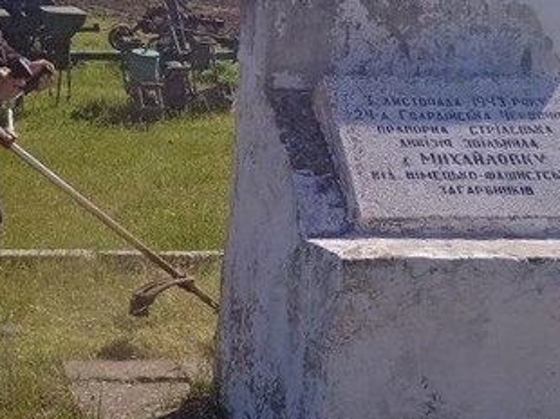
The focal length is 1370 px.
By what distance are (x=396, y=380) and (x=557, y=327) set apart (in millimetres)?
506

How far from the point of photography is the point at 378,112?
14.7ft

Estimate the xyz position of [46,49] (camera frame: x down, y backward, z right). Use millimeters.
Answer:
(-1858, -15832, -2718)

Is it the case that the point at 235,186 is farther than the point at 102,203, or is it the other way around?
the point at 102,203

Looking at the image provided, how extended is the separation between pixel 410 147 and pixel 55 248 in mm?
3380

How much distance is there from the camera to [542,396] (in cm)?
408

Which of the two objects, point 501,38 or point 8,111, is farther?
point 8,111

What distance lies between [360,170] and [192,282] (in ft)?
5.45

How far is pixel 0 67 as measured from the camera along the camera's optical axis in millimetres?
5680

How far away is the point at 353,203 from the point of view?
166 inches

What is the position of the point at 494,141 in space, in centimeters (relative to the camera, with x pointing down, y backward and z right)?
(-22, -448, 70)

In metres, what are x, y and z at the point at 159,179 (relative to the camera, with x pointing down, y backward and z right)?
(-0.22, -9.91, -0.87)

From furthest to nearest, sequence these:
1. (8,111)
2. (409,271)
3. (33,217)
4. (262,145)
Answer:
(33,217), (8,111), (262,145), (409,271)

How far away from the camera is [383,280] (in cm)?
390

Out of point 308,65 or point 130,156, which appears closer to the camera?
point 308,65

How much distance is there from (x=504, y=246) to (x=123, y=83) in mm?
12715

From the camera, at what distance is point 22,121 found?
12.8 meters

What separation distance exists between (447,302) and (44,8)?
13.2m

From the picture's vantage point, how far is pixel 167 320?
20.5 ft

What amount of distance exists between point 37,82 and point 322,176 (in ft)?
6.00

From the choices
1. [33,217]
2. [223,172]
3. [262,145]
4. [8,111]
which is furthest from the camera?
[223,172]

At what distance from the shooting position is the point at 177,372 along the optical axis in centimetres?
539

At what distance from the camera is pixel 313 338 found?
3994 mm
